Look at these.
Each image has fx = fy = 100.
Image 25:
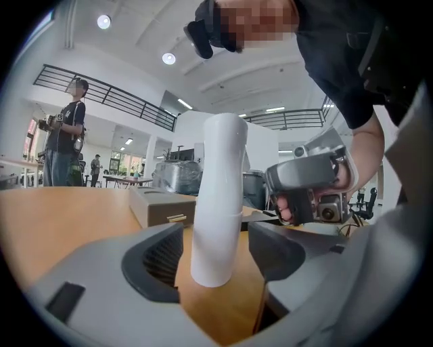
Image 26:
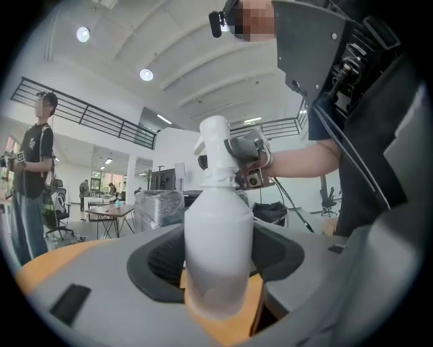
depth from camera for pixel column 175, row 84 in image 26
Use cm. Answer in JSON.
{"answer_cm": 480}
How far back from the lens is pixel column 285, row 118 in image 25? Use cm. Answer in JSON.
{"answer_cm": 423}
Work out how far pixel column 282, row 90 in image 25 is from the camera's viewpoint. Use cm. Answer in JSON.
{"answer_cm": 502}
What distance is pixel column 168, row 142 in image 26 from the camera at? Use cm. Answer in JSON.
{"answer_cm": 460}
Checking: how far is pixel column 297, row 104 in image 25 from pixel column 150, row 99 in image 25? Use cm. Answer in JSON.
{"answer_cm": 963}
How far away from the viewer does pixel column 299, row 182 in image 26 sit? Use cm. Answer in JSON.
{"answer_cm": 432}
